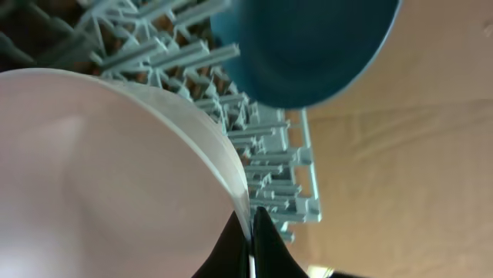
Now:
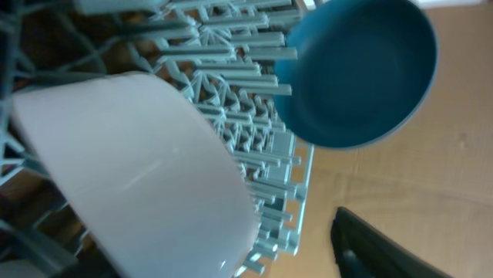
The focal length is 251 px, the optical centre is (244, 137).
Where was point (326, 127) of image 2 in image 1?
[292, 80]
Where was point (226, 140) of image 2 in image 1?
hidden
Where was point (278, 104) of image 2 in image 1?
[230, 72]
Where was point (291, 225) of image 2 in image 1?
[306, 193]
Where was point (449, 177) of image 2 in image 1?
[481, 78]
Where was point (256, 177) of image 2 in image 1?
[248, 155]
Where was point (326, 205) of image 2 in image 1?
[345, 155]
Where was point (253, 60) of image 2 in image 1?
[187, 30]
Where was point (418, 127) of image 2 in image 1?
[425, 30]
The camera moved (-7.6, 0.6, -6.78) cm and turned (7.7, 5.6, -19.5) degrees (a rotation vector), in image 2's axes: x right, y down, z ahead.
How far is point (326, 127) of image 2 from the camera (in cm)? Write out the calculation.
In image 1: (292, 80)
Lens distortion: small
Without the rotation = (292, 80) rotated by (-7.7, -5.6, 19.5) degrees = (277, 129)
Parallax in x = 277 - 326 = -49 px
Pixels from centre = 277 - 244 = 33 px
Depth = (focal length * move right - pixels from centre * move ahead) / parallax = (251 * (-7.6) - 33 * (-6.78)) / (-49) = (-1907.6 - (-223.74)) / (-49) = -1683.86 / (-49) = 34.4 cm
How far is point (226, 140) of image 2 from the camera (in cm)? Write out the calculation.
In image 1: hidden, so can't triangulate
Depth by eye ≈ 37.4 cm
